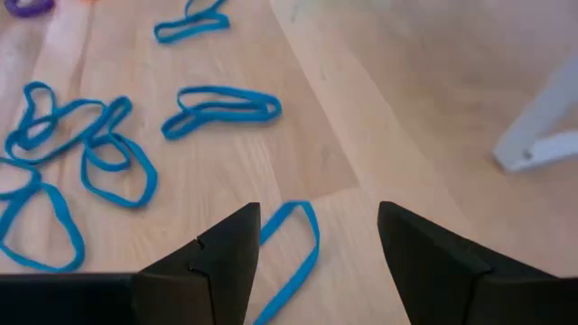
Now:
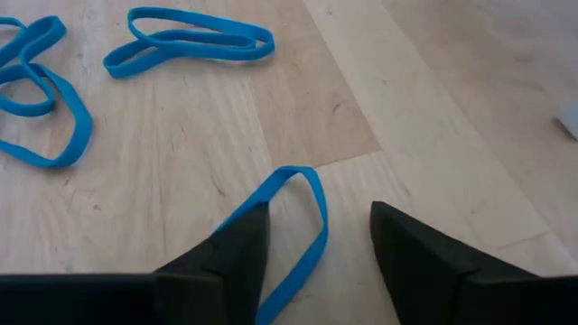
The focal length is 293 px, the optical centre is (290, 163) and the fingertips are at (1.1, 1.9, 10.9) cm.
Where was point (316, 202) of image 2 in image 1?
[312, 226]
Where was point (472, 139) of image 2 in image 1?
[429, 174]
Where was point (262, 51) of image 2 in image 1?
[272, 112]
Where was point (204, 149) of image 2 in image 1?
[234, 190]
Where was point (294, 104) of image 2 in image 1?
[297, 153]
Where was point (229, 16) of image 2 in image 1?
[248, 86]
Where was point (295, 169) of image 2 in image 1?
[297, 202]
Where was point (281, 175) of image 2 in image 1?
[287, 207]
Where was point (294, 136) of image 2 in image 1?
[297, 178]
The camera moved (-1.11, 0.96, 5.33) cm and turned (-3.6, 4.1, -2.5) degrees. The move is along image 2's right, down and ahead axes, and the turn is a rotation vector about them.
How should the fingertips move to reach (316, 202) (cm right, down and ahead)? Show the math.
Match in image 1: (312, 226)
Lens distortion: small
With the camera's turn undone = (312, 226) rotated by (3.6, -4.1, 2.5) degrees = (289, 207)
Disparity in x = 289 - 316 = -27 px
Pixels from centre = 289 - 290 = -1 px
Depth = (focal length * move right - pixels from centre * move ahead) / disparity = (293 * (-1.11) - (-1) * 5.33) / (-27) = (-325.23 - (-5.33)) / (-27) = -319.9 / (-27) = 11.8 cm
Right of the camera = (x - centre x) * depth / focal length = (316 - 290) * 11.8 / 293 = 1.0 cm
Down from the camera = (y - centre y) * depth / focal length = (202 - 163) * 11.8 / 293 = 1.6 cm
From the fingertips = (right, down, depth) - fingertips = (1.0, 1.6, 11.8) - (1.1, 1.9, 10.9) = (-0.1, -0.3, 0.9) cm
Between the fingers? maybe
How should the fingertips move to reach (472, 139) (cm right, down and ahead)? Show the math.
Match in image 1: (429, 174)
Lens distortion: small
With the camera's turn undone = (429, 174) rotated by (3.6, -4.1, 2.5) degrees = (404, 161)
Disparity in x = 404 - 472 = -68 px
Pixels from centre = 404 - 290 = 114 px
Depth = (focal length * move right - pixels from centre * move ahead) / disparity = (293 * (-1.11) - 114 * 5.33) / (-68) = (-325.23 - 607.62) / (-68) = -932.85 / (-68) = 13.7 cm
Right of the camera = (x - centre x) * depth / focal length = (472 - 290) * 13.7 / 293 = 8.5 cm
Down from the camera = (y - centre y) * depth / focal length = (139 - 163) * 13.7 / 293 = -1.1 cm
From the fingertips = (right, down, depth) - fingertips = (8.5, -1.1, 13.7) - (1.1, 1.9, 10.9) = (7.4, -3.0, 2.8) cm
Between the fingers? no
